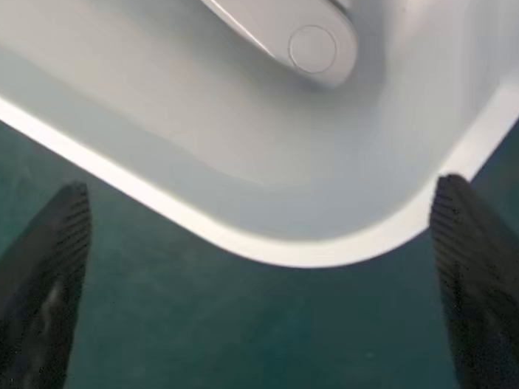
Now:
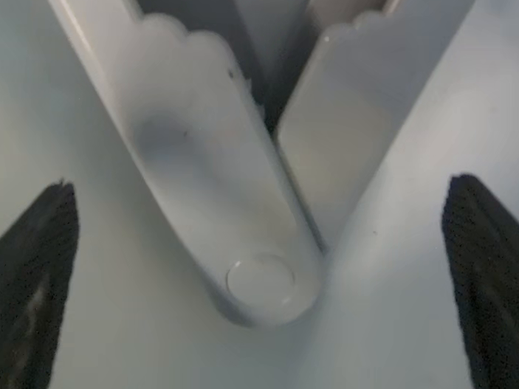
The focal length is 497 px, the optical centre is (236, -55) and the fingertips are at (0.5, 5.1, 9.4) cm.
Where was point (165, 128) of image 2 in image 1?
out of view
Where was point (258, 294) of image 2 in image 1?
[316, 61]
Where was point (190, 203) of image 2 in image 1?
[242, 9]
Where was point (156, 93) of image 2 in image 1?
out of view
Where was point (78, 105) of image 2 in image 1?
out of view
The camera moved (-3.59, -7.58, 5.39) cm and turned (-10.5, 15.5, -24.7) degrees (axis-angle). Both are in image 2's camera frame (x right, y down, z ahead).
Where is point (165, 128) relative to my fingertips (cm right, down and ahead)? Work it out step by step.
Same point in image 1: out of view, so can't triangulate
Depth by eye ~ 10.7 cm
Right of the camera ~ -1.5 cm
Down from the camera ~ 3.7 cm
From the fingertips = (right, down, depth) - fingertips = (-1.5, 3.7, 10.7) - (0.5, 5.1, 9.4) = (-2.0, -1.4, 1.3) cm
Between the fingers? no
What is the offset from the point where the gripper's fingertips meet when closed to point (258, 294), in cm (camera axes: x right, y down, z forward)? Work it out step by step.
Same point in image 1: (316, 61)
Lens distortion: small
With the camera's turn undone = (316, 61) rotated by (10.5, -15.5, 24.7) degrees = (149, -36)
Parallax in y = -36 - 294 = -330 px
Pixels from centre = -36 - (-55) = 19 px
Depth = (focal length * move down - pixels from centre * move ahead) / parallax = (497 * (-7.58) - 19 * 5.39) / (-330) = (-3767.26 - 102.41) / (-330) = -3869.67 / (-330) = 11.7 cm
Right of the camera ~ 0.5 cm
Down from the camera ~ 7.7 cm
From the fingertips = (right, down, depth) - fingertips = (0.5, 7.7, 11.7) - (0.5, 5.1, 9.4) = (0.0, 2.6, 2.3) cm
Between the fingers? no
